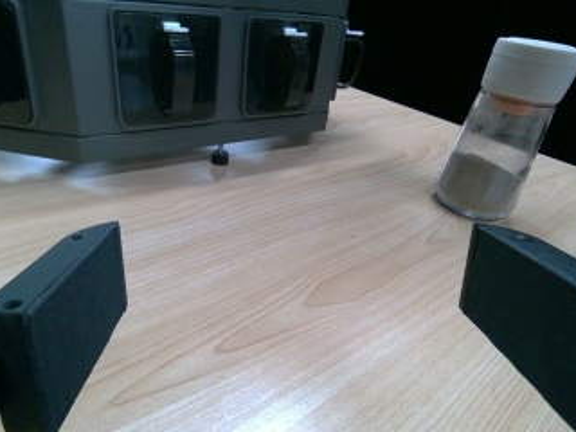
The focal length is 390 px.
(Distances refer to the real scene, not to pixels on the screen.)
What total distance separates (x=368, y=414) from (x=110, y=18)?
0.973 ft

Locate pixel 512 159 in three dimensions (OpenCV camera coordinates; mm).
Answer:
(187, -47, 341)

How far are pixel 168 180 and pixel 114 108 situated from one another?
0.08m

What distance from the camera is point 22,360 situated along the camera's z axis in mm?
59

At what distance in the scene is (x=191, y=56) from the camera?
0.29 m

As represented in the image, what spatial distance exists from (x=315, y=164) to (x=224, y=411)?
306mm

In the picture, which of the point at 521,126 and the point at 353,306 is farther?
the point at 521,126

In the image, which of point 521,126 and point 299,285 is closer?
point 299,285

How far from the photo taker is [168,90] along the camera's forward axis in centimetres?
30.7

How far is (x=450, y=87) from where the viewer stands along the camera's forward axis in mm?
1195

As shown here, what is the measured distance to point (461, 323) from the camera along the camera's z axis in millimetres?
243

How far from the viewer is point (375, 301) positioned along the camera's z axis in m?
0.25

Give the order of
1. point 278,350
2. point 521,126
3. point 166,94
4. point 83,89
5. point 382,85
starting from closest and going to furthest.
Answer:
point 278,350, point 83,89, point 166,94, point 521,126, point 382,85

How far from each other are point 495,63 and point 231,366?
30.9 centimetres

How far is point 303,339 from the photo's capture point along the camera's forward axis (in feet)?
0.69

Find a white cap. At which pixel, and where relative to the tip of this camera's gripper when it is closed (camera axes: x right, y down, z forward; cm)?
[531,71], offset (18.2, -11.7, 19.4)

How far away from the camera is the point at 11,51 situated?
0.855ft

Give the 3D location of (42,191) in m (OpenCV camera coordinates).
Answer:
(-0.198, -0.020, 0.298)
